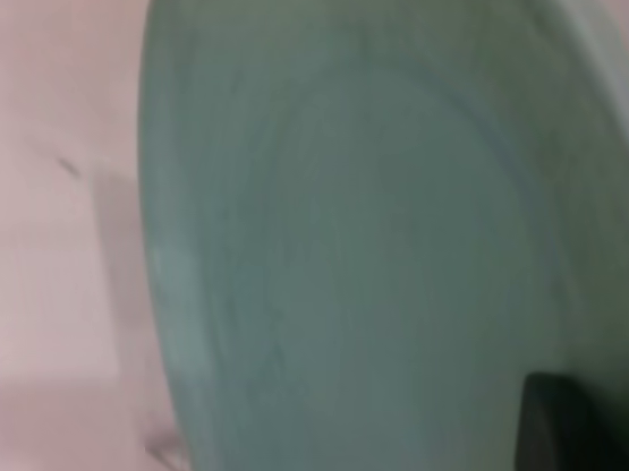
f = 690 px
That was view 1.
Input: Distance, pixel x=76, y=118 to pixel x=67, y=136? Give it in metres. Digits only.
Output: 0.011
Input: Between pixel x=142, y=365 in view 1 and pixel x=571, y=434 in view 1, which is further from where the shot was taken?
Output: pixel x=142, y=365 in view 1
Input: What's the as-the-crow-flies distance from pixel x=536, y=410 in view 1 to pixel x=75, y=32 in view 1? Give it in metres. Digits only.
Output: 0.329
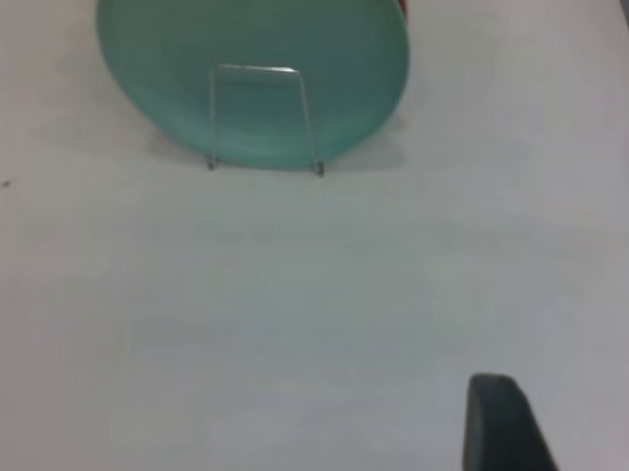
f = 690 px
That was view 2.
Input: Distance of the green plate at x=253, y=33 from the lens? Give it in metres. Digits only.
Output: 0.494
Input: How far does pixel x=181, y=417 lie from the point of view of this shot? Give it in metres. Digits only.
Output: 0.429
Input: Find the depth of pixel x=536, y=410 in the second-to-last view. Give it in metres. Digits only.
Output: 0.113
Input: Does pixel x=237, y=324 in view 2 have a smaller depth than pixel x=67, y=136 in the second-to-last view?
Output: no
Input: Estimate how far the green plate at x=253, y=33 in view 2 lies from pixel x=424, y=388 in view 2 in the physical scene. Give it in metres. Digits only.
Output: 0.273
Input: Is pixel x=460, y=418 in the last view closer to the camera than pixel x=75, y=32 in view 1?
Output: no
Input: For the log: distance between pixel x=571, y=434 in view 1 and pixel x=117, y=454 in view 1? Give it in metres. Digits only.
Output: 0.281
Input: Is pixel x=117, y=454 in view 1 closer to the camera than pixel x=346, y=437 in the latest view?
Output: yes
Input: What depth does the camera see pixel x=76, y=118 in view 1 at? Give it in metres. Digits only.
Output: 0.358
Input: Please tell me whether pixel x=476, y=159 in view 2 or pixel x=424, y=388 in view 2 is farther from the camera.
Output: pixel x=476, y=159 in view 2
